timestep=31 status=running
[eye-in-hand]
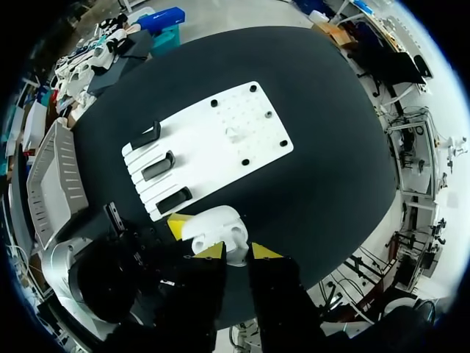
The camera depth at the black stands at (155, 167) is 22.3 cm.
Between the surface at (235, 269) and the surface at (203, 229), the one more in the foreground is the surface at (203, 229).
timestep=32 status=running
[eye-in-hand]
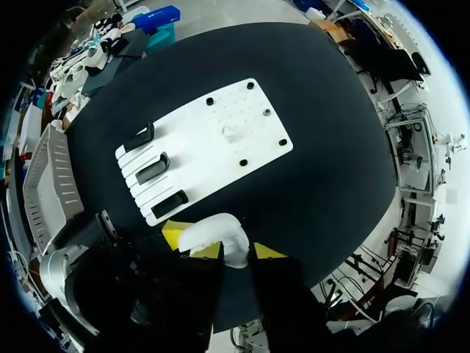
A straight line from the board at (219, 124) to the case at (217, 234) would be 19.6 cm long.
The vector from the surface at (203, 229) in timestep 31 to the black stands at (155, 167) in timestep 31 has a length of 16.5 cm.
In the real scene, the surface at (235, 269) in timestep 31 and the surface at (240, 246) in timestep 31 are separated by 22.2 cm, point to point.
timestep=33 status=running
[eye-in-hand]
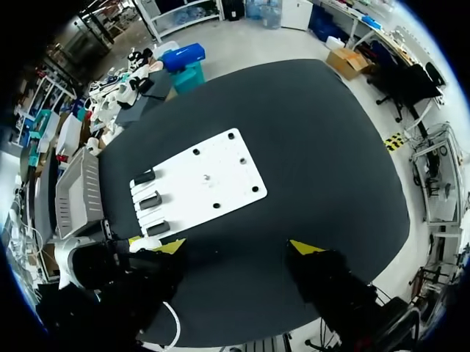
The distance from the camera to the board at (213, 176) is 30.8 cm.
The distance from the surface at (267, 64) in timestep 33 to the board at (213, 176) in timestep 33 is 37.2 cm.
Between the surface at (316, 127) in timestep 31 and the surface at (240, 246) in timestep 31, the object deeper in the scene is the surface at (316, 127) in timestep 31.
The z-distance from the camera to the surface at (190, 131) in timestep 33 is 33.8 cm.
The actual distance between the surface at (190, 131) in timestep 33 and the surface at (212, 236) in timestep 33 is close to 24.1 cm.
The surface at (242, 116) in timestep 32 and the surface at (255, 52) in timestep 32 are 17.5 cm apart.
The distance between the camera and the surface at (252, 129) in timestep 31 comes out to 26.3 cm.
